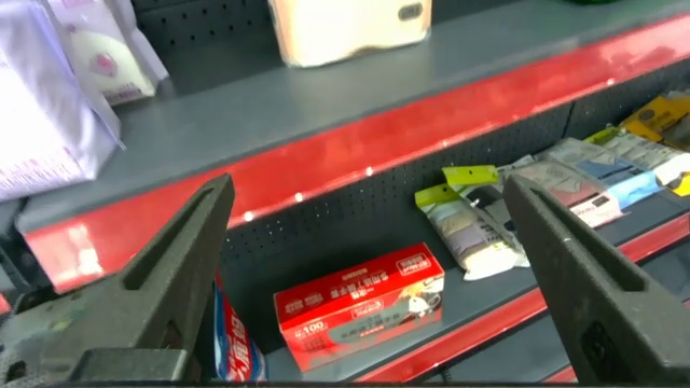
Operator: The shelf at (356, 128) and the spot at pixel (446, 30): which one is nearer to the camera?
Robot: shelf at (356, 128)
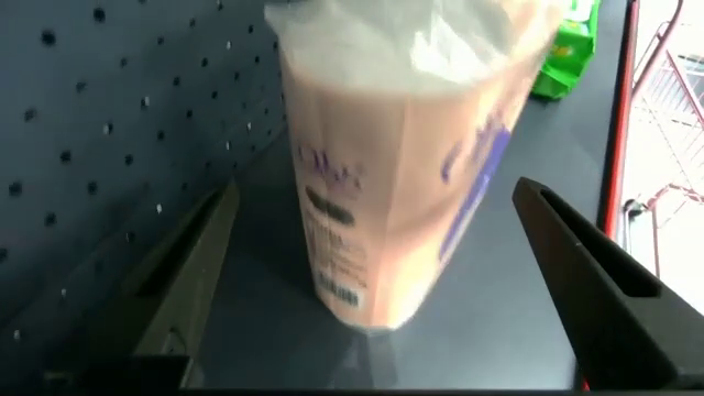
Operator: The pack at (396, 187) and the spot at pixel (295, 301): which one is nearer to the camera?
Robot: pack at (396, 187)
